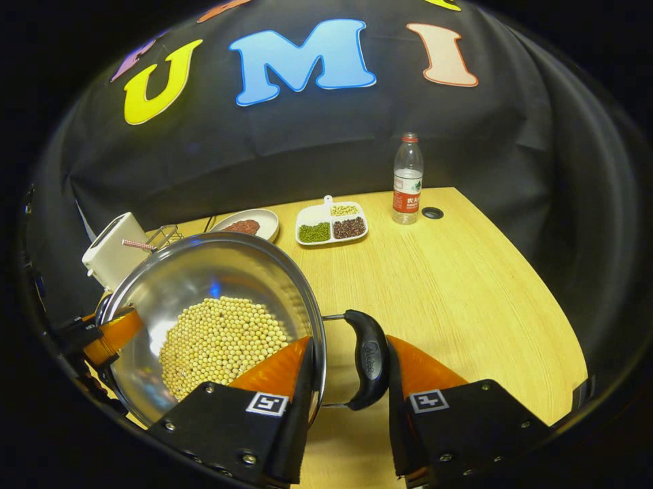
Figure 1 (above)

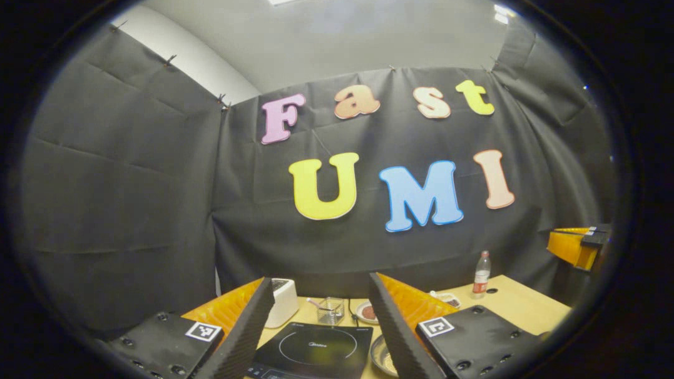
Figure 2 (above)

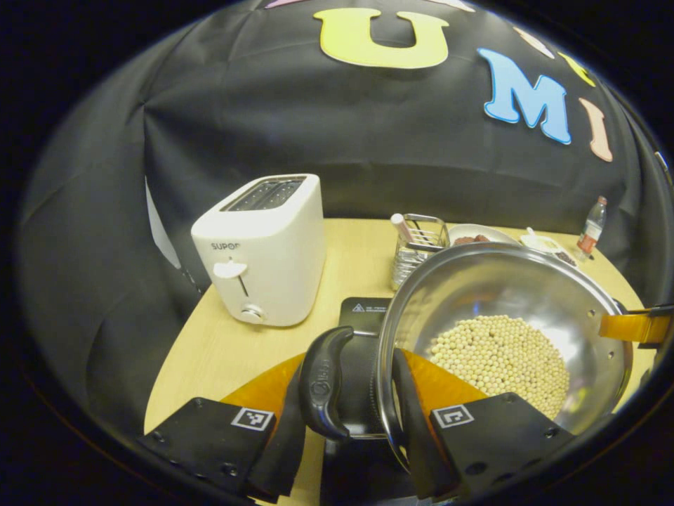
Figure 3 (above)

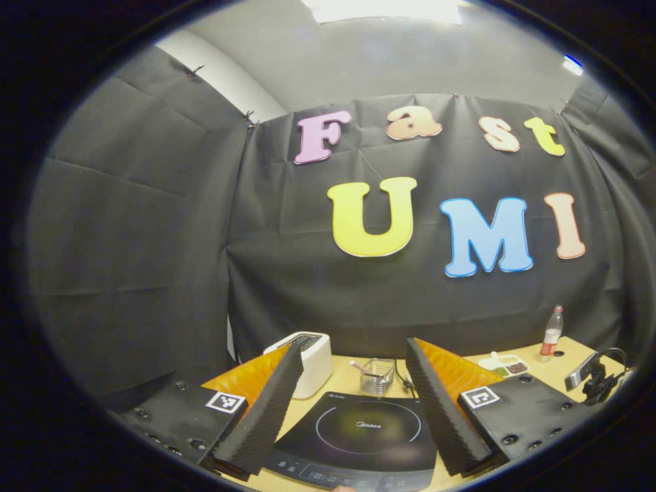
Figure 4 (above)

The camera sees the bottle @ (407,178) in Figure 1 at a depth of 39.5 cm.
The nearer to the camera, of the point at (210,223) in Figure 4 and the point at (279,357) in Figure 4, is the point at (279,357) in Figure 4.
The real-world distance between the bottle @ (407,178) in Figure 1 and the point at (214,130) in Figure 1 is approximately 50.6 cm.
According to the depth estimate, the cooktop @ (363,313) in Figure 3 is 24.8 cm from the camera.
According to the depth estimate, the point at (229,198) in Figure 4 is 101.7 cm from the camera.
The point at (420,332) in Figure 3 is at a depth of 18.6 cm.
